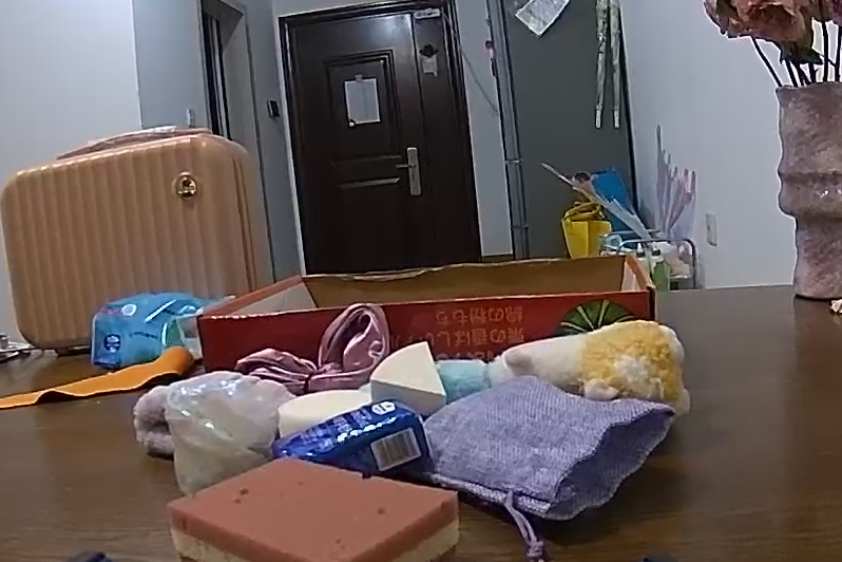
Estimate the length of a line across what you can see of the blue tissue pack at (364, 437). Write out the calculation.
Physical span ~ 6.6 cm
Endpoints: (300, 432), (427, 443)
Span in the image = sqrt((427 - 300)**2 + (443 - 432)**2) = 127 px
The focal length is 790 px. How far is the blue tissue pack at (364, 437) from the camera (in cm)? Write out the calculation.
Distance from the camera = focal length * physical span / span in the image = 790 * 6.6 / 127 = 41.1 cm
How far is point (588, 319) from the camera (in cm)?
50.2
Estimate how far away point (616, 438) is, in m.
0.327
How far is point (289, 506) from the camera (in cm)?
30.3
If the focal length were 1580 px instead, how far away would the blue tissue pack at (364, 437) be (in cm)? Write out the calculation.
Distance from the camera = focal length * physical span / span in the image = 1580 * 6.6 / 127 = 82.1 cm
